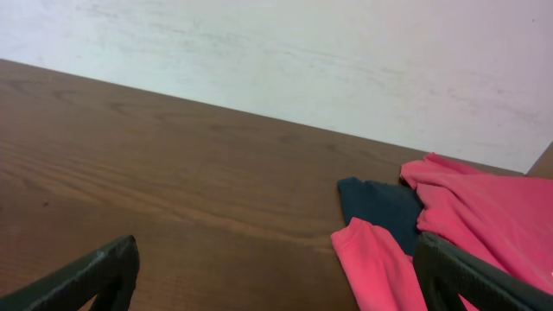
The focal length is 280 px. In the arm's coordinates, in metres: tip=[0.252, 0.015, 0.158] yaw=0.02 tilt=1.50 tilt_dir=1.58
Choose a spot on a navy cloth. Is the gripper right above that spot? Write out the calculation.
Navy cloth: at (380, 207)
Where the gripper would land: below the picture
Offset right in the picture: about 0.172 m
Offset up in the picture: about 0.238 m
Picture right, in the arm's axes = (cos(yaw), sin(yaw)) = (cos(0.02), sin(0.02)) = (1.000, 0.020)
Picture up, in the arm's axes = (-sin(yaw), cos(yaw)) = (-0.020, 1.000)
Move = offset right * picture right + offset up * picture up = 0.172 * (1.000, 0.020) + 0.238 * (-0.020, 1.000) = (0.167, 0.241) m
New position = tip + move = (0.252, 0.015) + (0.167, 0.241) = (0.419, 0.256) m
Distance to move = sqrt(0.167^2 + 0.241^2) = 0.293 m
Lined up (within 0.02 m)? 0.293 >= 0.02, so no
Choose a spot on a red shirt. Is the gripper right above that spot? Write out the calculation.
Red shirt: at (484, 216)
Where the gripper would land: below the picture
Offset right in the picture: about 0.298 m
Offset up in the picture: about 0.217 m
Picture right, in the arm's axes = (cos(yaw), sin(yaw)) = (cos(0.02), sin(0.02)) = (1.000, 0.020)
Picture up, in the arm's axes = (-sin(yaw), cos(yaw)) = (-0.020, 1.000)
Move = offset right * picture right + offset up * picture up = 0.298 * (1.000, 0.020) + 0.217 * (-0.020, 1.000) = (0.294, 0.223) m
New position = tip + move = (0.252, 0.015) + (0.294, 0.223) = (0.546, 0.238) m
Distance to move = sqrt(0.294^2 + 0.223^2) = 0.369 m
Lined up (within 0.02 m)? 0.369 >= 0.02, so no
